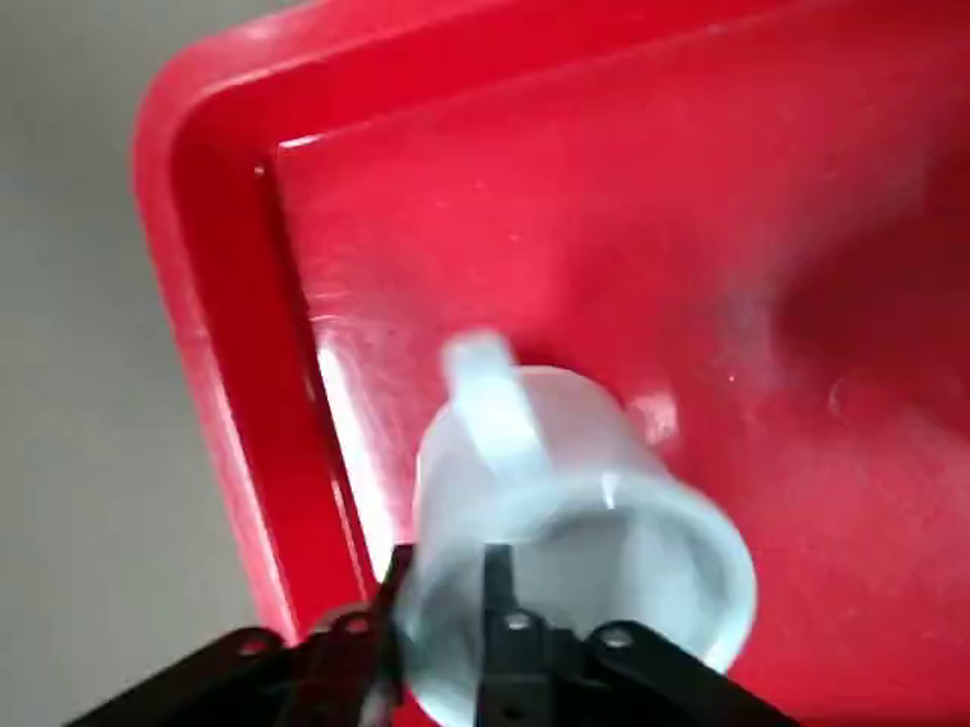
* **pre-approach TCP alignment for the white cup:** Right: 0.020 m / up: 0.032 m.
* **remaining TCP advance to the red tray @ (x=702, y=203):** 0.022 m.
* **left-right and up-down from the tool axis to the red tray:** Right: 0.070 m / up: 0.099 m.
